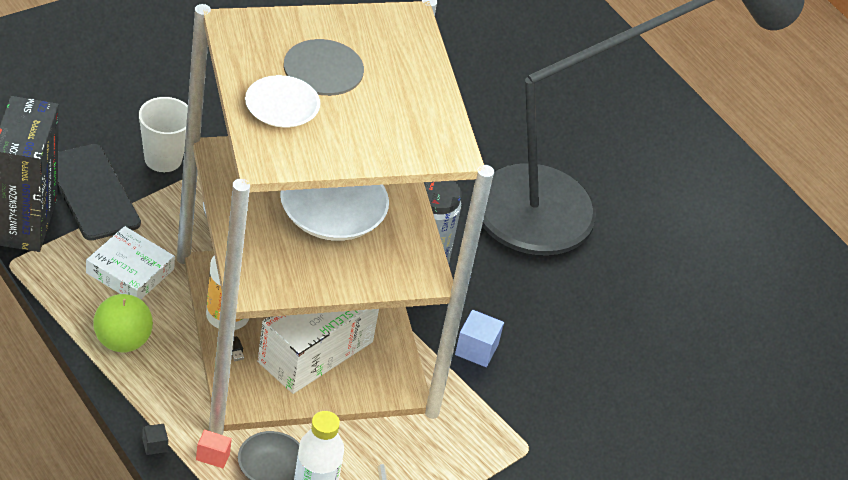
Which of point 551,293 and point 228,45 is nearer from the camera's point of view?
point 228,45

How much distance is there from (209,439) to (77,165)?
0.491 metres

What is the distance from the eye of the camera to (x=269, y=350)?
8.006 feet

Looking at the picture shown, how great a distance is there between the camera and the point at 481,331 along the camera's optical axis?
252.0cm

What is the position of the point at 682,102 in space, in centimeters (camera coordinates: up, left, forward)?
(19.5, -36.7, 293.1)

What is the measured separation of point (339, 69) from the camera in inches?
88.69

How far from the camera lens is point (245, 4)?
9.670 ft

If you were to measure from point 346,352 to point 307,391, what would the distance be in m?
0.071

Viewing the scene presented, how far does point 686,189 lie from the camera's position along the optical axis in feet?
9.209

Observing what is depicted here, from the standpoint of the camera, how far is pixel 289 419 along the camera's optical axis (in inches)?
95.33

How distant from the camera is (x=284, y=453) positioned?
7.854 ft

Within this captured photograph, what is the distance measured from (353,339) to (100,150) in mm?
464

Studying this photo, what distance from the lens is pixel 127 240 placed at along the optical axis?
256.3 centimetres

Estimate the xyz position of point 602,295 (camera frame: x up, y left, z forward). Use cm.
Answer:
(-7.1, -22.9, 264.8)

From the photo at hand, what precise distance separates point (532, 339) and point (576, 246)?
0.569 feet

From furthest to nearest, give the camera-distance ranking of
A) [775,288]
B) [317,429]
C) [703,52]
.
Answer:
[703,52]
[775,288]
[317,429]

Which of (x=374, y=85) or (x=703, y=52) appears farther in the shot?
(x=703, y=52)
